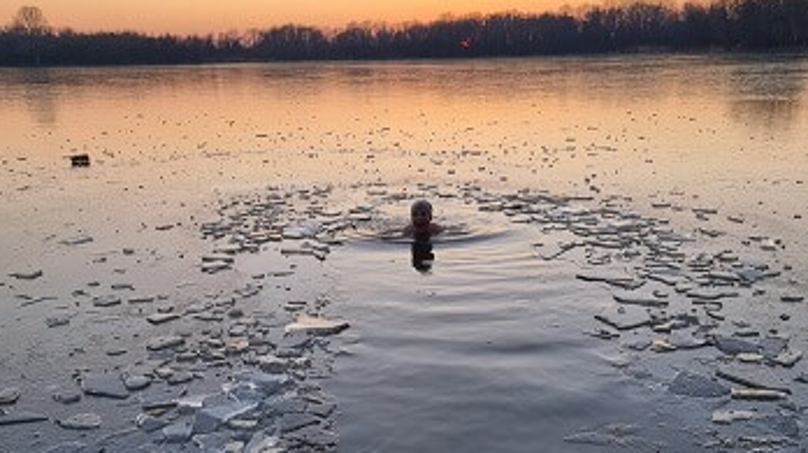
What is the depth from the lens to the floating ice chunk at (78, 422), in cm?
626.2
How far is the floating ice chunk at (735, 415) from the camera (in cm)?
606.2
